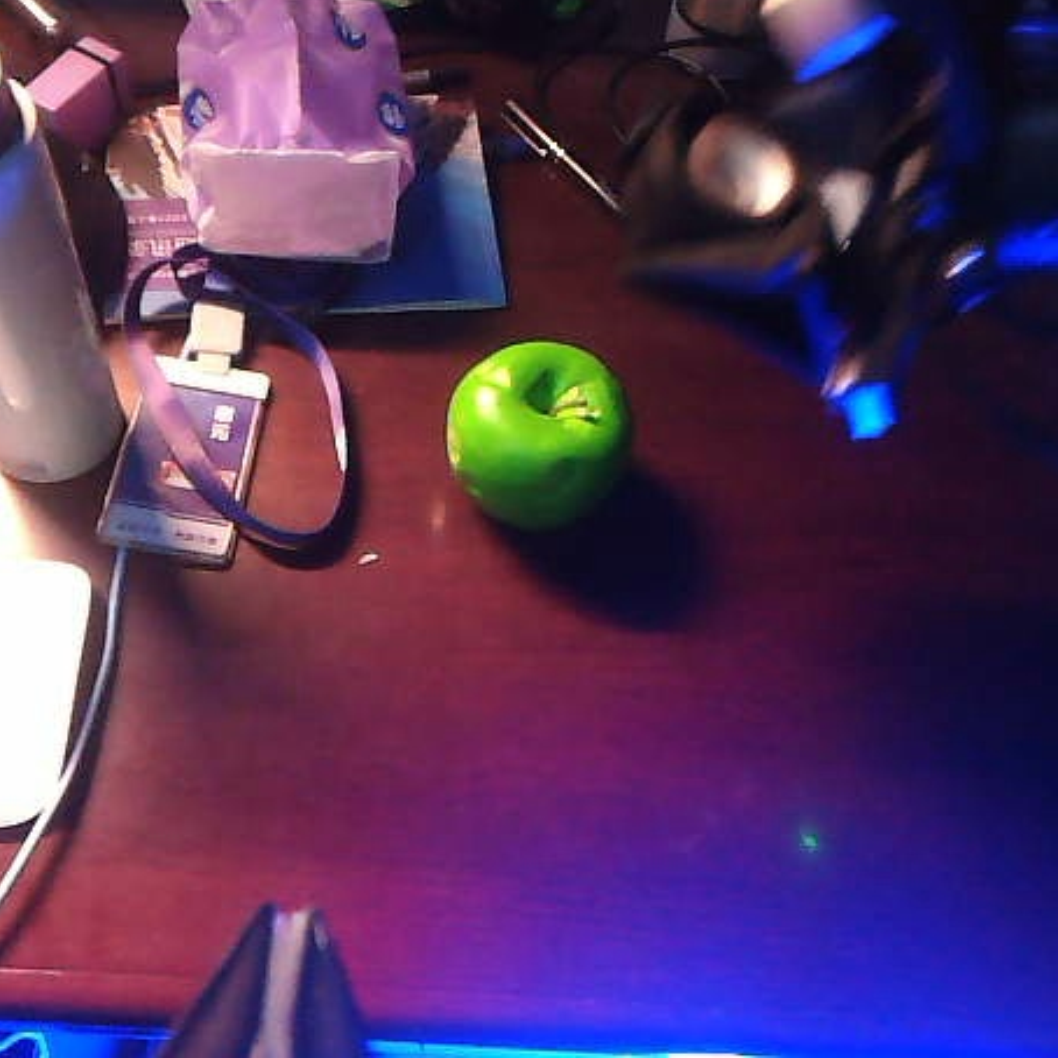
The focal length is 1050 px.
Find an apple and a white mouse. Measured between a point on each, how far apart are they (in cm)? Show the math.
Apple: at (539, 411), depth ~ 44.7 cm
White mouse: at (10, 639), depth ~ 43.9 cm
Offset in the image plane ~ 24.0 cm
Depth offset = 44.7 - 43.9 = 0.8 cm
Total distance = sqrt(offset in the image plane**2 + depth offset**2) = sqrt(24.0**2 + 0.8**2) = 24.0 cm
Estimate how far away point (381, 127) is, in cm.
53.5
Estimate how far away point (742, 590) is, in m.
0.48
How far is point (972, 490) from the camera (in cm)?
51.3
